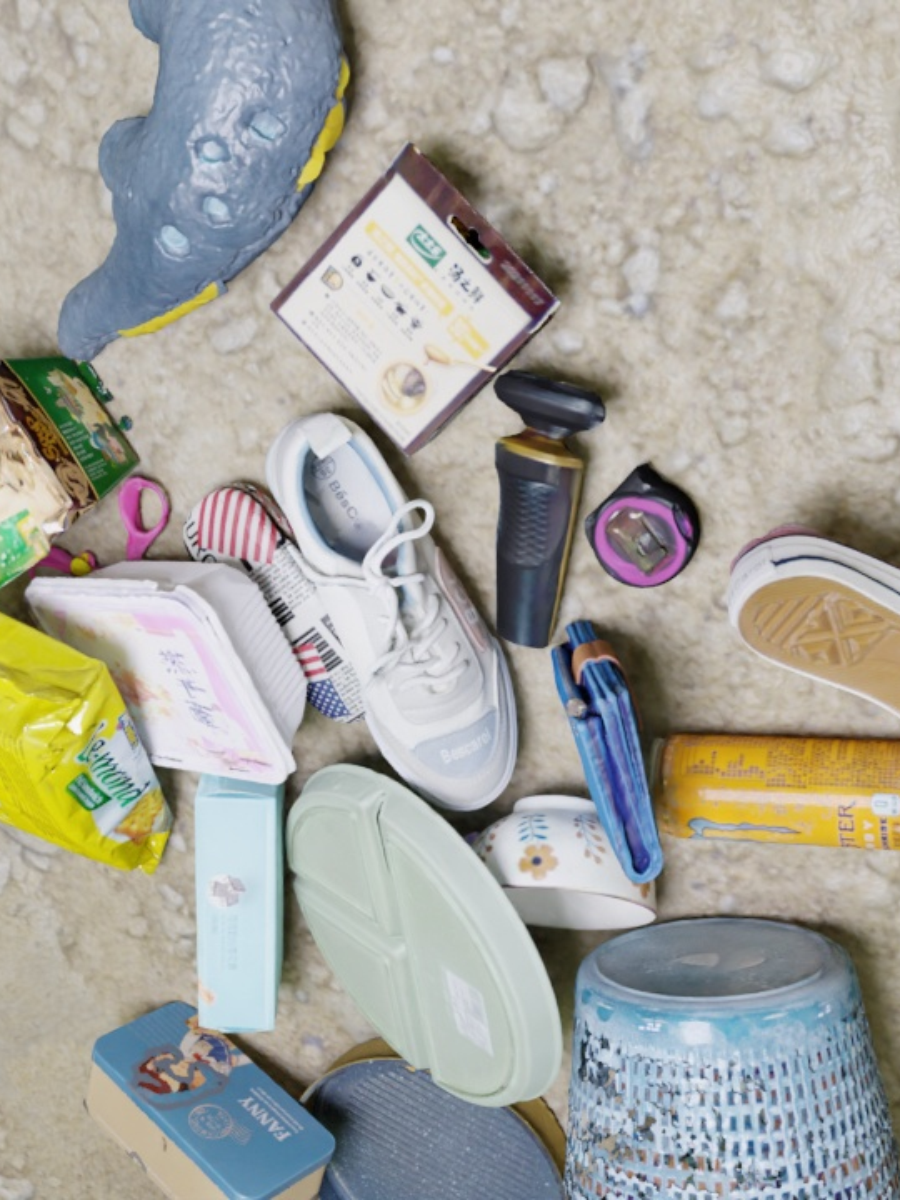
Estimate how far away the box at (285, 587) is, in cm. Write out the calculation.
Opposite edges: (195, 506), (362, 715)
Actual span ~ 15.9 cm
Span in the image = sqrt((362 - 195)**2 + (715 - 506)**2) = 268 px
Focal length ~ 1530 px
Depth = focal length * actual span / span in the image = 1530 * 15.9 / 268 = 90.8 cm
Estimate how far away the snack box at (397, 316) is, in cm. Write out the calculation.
Opposite edges: (333, 378), (489, 222)
Actual span ~ 11.6 cm
Span in the image = sqrt((489 - 333)**2 + (378 - 222)**2) = 221 px
Depth = focal length * actual span / span in the image = 1530 * 11.6 / 221 = 80.3 cm
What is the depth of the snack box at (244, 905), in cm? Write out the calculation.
Opposite edges: (239, 779), (239, 1032)
Actual span ~ 16.0 cm
Span in the image = 1032 - 779 = 253 px
Depth = focal length * actual span / span in the image = 1530 * 16.0 / 253 = 96.8 cm
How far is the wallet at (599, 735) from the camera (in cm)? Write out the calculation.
Opposite edges: (571, 622), (654, 879)
Actual span ~ 14.4 cm
Span in the image = sqrt((654 - 571)**2 + (879 - 622)**2) = 270 px
Depth = focal length * actual span / span in the image = 1530 * 14.4 / 270 = 81.6 cm
